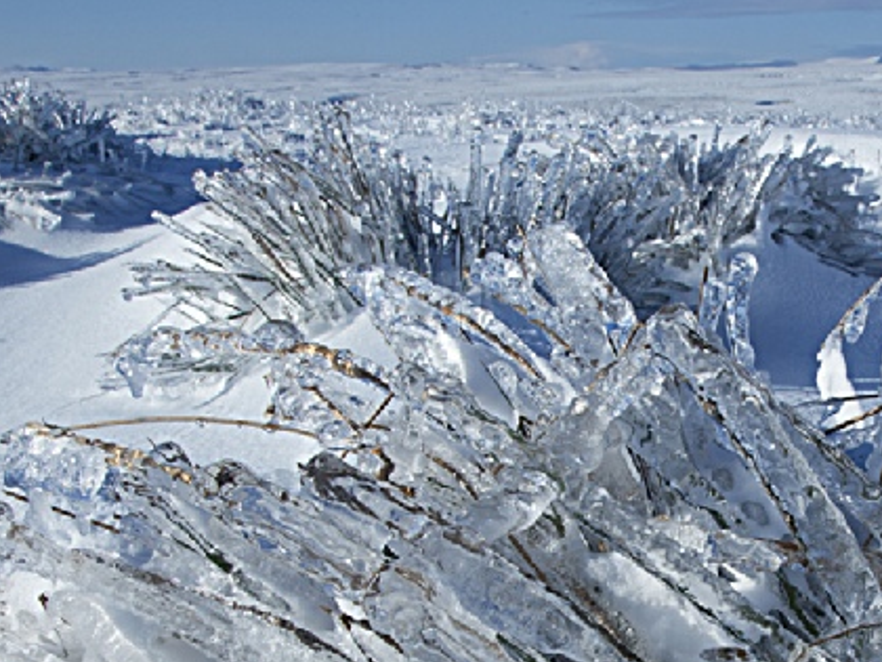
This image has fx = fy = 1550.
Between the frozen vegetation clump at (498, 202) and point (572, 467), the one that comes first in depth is point (572, 467).
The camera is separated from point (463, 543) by 108.8 cm.
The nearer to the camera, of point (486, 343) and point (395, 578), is point (395, 578).
